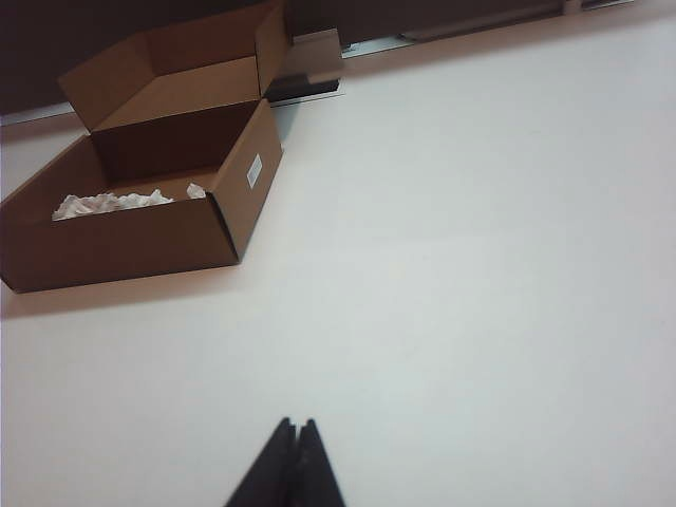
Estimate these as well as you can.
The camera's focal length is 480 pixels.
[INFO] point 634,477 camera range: 19.0 cm
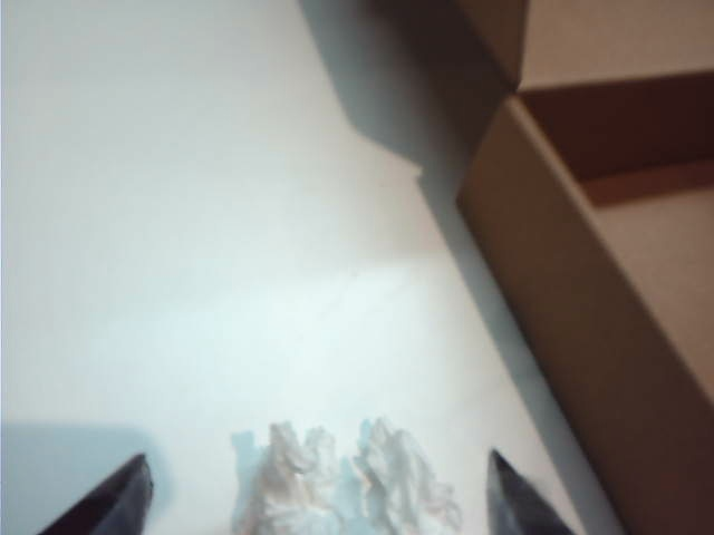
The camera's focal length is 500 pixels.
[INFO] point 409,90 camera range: 26.1 cm
